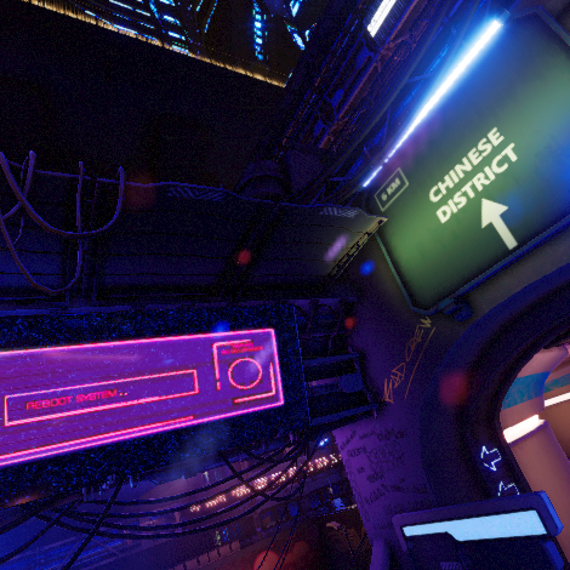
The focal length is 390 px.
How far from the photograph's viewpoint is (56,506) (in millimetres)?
9835

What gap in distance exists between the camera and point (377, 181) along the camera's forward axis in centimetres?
1477

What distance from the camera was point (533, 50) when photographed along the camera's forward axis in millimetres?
10021

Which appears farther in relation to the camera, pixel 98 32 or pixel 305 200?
pixel 98 32

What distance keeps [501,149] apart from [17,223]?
12.2 meters

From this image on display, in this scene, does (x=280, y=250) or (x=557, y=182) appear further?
(x=280, y=250)

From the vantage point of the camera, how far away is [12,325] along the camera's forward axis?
9775 mm

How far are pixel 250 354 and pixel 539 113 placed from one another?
10687 millimetres

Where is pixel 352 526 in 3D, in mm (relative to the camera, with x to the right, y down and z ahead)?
(5343, 19001, 29711)

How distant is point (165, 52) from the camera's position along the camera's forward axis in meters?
70.7

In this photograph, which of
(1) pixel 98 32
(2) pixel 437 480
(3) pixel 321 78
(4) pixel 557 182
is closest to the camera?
(4) pixel 557 182

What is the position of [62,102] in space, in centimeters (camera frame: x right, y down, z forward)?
(-3435, -2826, 6297)

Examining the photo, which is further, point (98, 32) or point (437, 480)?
point (98, 32)

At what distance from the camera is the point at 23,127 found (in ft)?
196

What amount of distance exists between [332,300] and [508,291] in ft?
21.4

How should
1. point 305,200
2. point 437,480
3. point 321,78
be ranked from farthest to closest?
point 321,78 → point 305,200 → point 437,480

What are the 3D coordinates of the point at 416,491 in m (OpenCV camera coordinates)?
(4.93, 7.71, 14.02)

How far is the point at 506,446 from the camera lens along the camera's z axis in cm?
1591

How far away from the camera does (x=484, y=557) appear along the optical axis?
378 inches

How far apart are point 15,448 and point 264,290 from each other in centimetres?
800

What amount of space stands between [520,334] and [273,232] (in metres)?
9.50

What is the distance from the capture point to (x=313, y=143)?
4523cm

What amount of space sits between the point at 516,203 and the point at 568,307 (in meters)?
4.38
